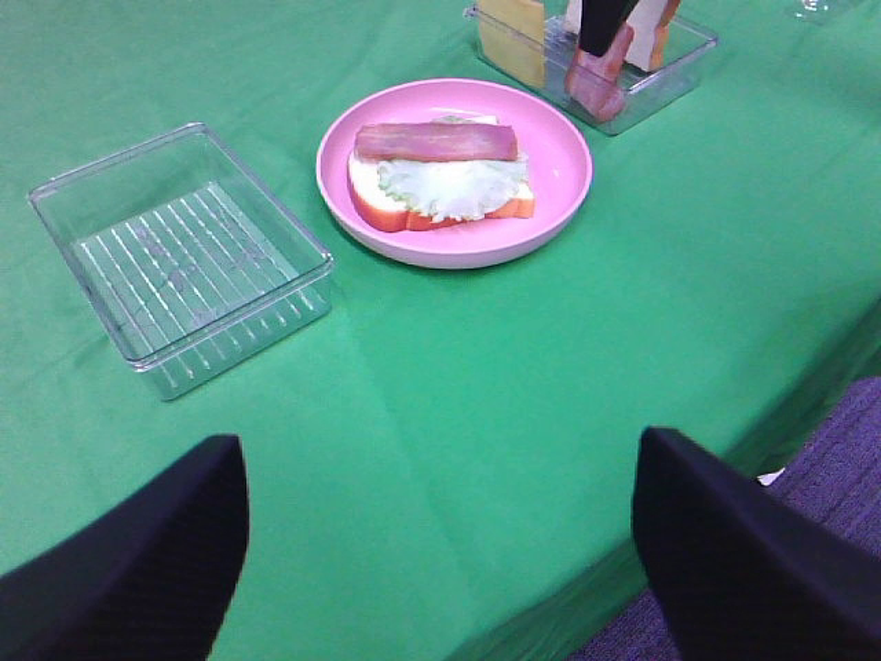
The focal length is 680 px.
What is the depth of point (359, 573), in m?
0.351
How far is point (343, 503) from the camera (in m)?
0.375
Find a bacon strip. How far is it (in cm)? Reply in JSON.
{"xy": [430, 141], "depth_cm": 53.4}
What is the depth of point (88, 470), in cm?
38.8
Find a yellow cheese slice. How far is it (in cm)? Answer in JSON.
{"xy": [515, 55], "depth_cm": 62.8}
